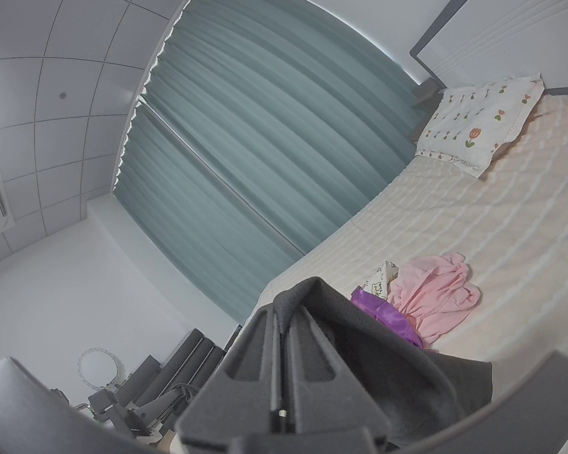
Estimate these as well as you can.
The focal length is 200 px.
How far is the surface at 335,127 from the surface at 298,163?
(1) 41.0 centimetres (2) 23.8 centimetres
(1) 41.0 centimetres

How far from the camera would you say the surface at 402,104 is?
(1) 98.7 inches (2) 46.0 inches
(2) 46.0 inches

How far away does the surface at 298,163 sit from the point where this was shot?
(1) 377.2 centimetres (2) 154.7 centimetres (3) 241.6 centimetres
(2) 154.7 centimetres

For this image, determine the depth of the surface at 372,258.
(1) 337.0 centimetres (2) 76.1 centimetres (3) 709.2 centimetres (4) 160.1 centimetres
(2) 76.1 centimetres

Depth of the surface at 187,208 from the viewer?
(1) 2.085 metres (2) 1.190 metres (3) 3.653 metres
(1) 2.085 metres

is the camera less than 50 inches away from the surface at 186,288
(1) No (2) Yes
(1) No

